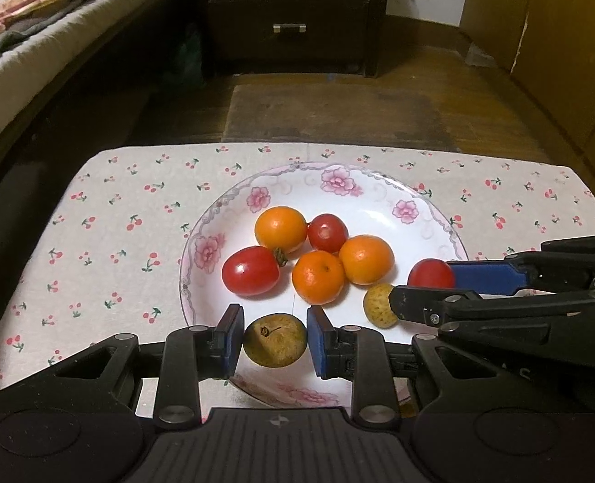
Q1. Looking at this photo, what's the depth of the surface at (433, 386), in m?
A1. 0.072 m.

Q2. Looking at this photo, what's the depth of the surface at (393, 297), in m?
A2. 0.177 m.

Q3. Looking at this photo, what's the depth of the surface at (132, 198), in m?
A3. 0.281 m.

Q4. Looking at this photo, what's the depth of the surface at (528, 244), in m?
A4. 0.256 m.

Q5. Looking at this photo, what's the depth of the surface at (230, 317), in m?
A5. 0.133 m.

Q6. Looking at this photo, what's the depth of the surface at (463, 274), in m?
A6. 0.178 m.

